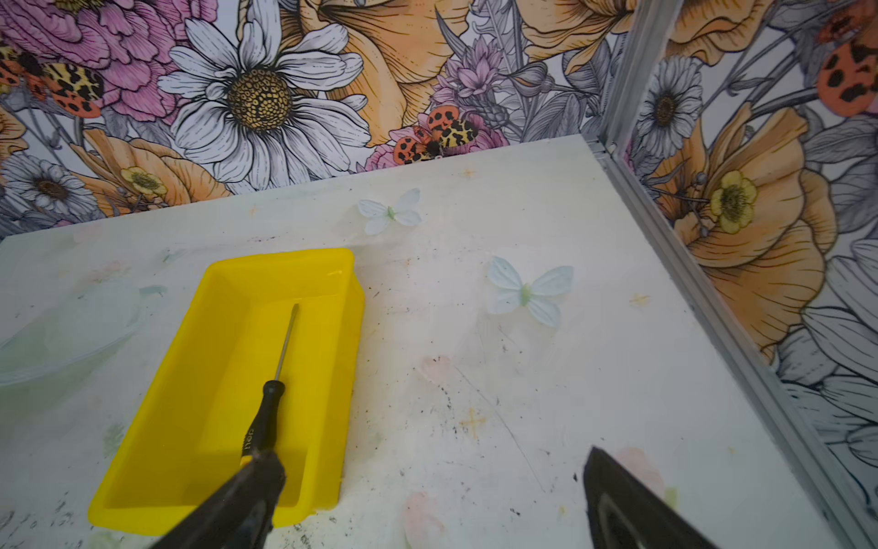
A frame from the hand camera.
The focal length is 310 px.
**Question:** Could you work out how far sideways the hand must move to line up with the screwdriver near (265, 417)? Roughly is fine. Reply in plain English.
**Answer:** Seen from the wrist camera, the screwdriver near (265, 417) is offset from the fingertips by 164 millimeters to the left.

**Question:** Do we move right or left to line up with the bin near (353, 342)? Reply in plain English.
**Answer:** With respect to the fingers, the bin near (353, 342) is located on the left.

